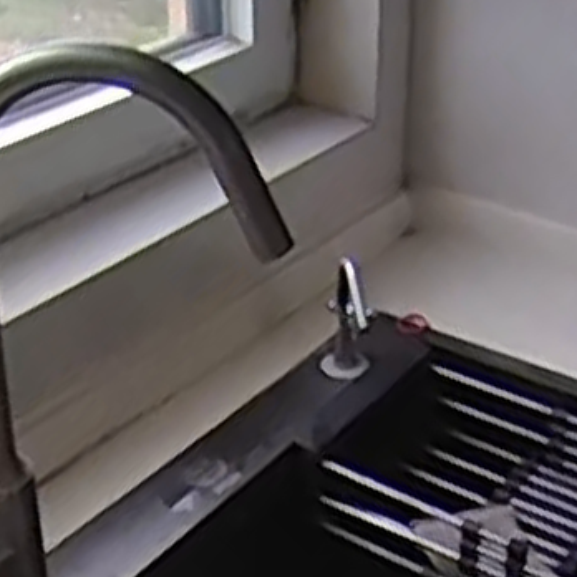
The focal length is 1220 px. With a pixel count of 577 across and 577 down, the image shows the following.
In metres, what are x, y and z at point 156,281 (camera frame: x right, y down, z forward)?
(-0.120, -0.008, 1.126)

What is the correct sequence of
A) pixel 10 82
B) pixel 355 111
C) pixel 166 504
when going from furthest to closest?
1. pixel 355 111
2. pixel 166 504
3. pixel 10 82

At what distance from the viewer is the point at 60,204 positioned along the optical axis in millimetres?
1153

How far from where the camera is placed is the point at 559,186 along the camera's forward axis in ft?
4.381

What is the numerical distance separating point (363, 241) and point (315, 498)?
377 millimetres

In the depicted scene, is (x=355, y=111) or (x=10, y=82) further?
(x=355, y=111)

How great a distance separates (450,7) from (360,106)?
16.3cm

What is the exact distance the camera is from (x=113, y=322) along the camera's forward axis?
3.629 feet

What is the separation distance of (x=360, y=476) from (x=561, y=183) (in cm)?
45.1

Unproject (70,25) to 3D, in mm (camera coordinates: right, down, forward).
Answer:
(-268, -324, 1499)

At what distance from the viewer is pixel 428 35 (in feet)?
4.243

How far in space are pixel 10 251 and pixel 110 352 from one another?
0.474ft

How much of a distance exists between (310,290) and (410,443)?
182mm

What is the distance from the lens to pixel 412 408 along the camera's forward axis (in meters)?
1.218

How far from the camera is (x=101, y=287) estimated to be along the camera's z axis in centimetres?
109.4

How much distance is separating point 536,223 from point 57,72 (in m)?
0.755

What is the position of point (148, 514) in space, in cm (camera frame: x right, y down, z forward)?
(-11.1, 17.9, 100.1)

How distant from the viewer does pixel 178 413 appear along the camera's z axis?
3.770 ft

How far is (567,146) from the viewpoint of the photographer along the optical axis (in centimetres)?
130.2

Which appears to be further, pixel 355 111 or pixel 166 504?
pixel 355 111

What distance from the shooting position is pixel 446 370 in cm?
119.7

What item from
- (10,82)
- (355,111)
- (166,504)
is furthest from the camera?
(355,111)
